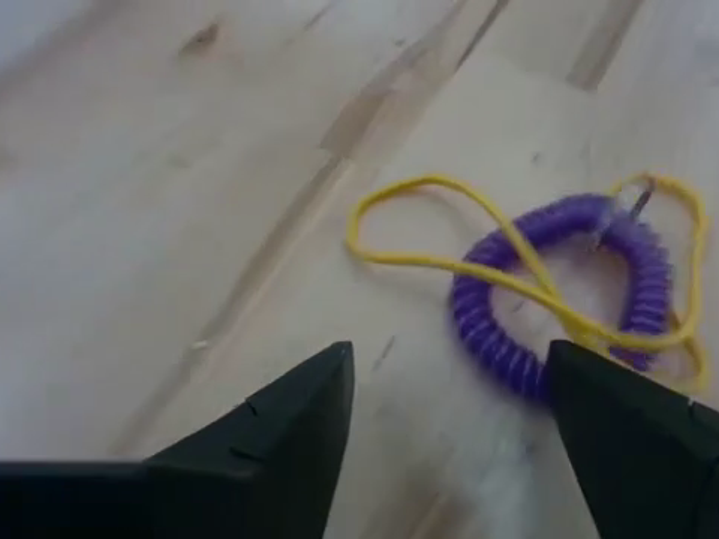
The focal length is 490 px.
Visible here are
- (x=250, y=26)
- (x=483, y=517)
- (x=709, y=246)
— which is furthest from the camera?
(x=250, y=26)

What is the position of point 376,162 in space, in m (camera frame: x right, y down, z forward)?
(0.005, -0.031, 0.141)

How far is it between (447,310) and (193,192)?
0.079m

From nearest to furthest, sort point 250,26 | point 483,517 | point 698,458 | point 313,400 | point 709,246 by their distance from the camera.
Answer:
point 698,458
point 313,400
point 483,517
point 709,246
point 250,26

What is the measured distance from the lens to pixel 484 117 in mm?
145

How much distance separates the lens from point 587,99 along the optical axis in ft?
0.473

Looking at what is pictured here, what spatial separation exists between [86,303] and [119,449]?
0.129ft

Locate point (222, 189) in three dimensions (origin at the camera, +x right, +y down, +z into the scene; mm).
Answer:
(-38, -23, 142)

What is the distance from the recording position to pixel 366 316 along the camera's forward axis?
120 mm

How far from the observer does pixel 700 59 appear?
14.8 centimetres

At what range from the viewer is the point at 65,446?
0.113m

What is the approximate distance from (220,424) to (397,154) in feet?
0.313

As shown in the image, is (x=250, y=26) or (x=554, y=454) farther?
(x=250, y=26)

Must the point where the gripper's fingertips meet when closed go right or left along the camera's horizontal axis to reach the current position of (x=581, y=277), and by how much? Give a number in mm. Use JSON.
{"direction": "right", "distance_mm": 35}

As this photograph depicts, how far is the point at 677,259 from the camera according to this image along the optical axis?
117 millimetres

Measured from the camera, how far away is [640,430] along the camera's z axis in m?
0.069

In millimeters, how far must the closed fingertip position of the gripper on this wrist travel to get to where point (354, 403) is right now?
25

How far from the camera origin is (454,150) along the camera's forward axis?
14.0 centimetres

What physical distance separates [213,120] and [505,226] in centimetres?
9.4

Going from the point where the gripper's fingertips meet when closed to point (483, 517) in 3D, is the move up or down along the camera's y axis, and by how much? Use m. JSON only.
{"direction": "down", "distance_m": 0.031}

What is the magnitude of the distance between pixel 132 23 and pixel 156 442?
0.474 feet

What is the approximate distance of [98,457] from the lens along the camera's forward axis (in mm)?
112

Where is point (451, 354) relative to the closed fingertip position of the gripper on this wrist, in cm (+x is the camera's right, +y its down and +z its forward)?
(0.0, 0.0, 0.6)

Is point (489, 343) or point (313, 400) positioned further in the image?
point (489, 343)

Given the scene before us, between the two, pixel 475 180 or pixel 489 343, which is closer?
pixel 489 343

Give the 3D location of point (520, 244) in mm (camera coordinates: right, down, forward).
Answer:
(41, -6, 119)

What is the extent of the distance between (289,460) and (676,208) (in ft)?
0.393
